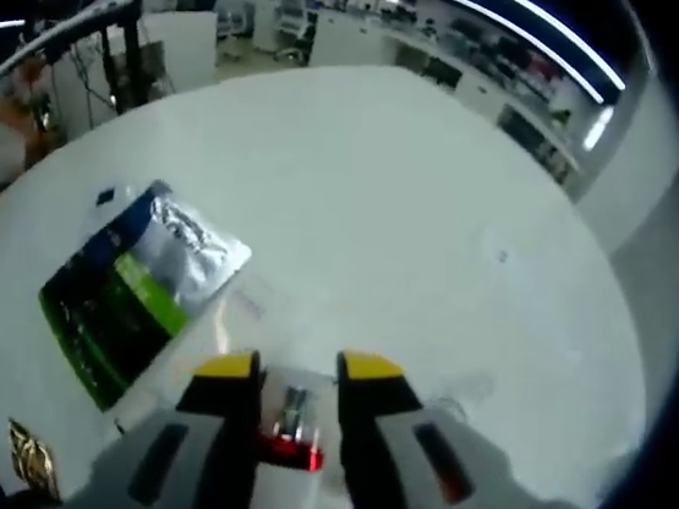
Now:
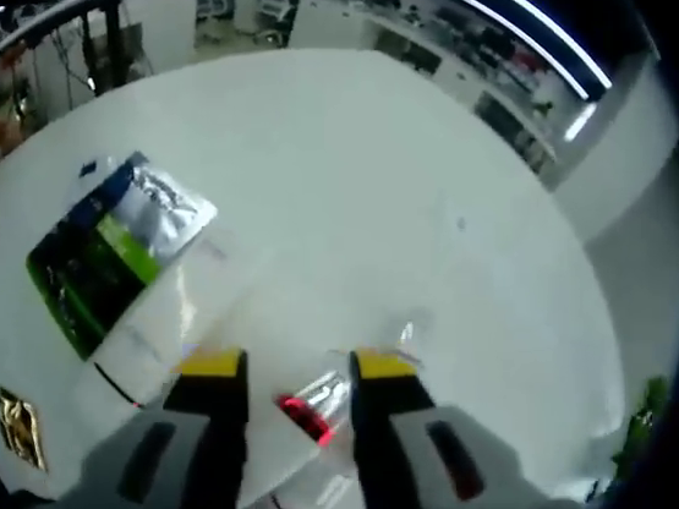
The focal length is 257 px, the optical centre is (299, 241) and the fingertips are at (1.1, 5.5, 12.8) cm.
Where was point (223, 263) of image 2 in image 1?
[259, 317]
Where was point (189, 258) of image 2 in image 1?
[222, 309]
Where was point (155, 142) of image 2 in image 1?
[177, 165]
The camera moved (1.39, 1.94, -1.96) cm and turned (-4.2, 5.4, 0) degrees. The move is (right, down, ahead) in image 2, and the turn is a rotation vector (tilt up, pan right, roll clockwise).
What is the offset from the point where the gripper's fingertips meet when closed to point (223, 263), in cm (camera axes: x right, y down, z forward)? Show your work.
Same point in image 1: (259, 317)
Lens distortion: small
Corrected for the turn = (259, 317) rotated by (4.2, -5.4, 0) degrees = (235, 298)
Shift in y = 298 - 263 = 35 px
Pixels from centre = 298 - 241 = 57 px
Depth = (focal length * move down - pixels from centre * move ahead) / shift = (257 * 1.94 - 57 * (-1.96)) / 35 = (498.58 - (-111.72)) / 35 = 610.3 / 35 = 17.4 cm
Right of the camera = (x - centre x) * depth / focal length = (223 - 299) * 17.4 / 257 = -5.1 cm
Down from the camera = (y - centre y) * depth / focal length = (263 - 241) * 17.4 / 257 = 1.5 cm
Offset = (right, down, depth) - fingertips = (-5.1, 1.5, 17.4) - (1.1, 5.5, 12.8) = (-6.2, -4.0, 4.6) cm
Would closing now pinch that exact spot? no
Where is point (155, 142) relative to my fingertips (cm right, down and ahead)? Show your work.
Same point in image 1: (177, 165)
Lens distortion: too large to triangulate
Estimated depth ≈ 22.8 cm
Right of the camera ≈ -15.2 cm
Down from the camera ≈ -10.6 cm
Offset = (right, down, depth) - fingertips = (-15.2, -10.6, 22.8) - (1.1, 5.5, 12.8) = (-16.3, -16.1, 10.0) cm
Would closing now pinch that exact spot? no
